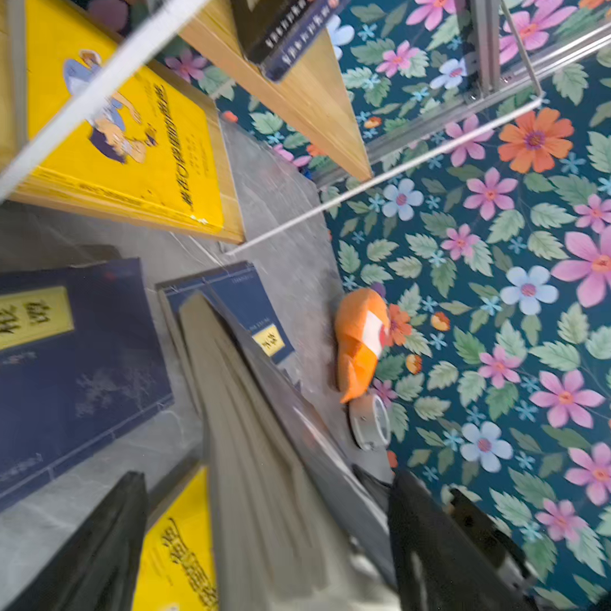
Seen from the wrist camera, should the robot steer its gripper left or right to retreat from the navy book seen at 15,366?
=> Right
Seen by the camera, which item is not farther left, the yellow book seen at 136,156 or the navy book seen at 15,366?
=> The yellow book
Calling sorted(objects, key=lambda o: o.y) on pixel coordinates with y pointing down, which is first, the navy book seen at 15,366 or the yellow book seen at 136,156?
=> The yellow book
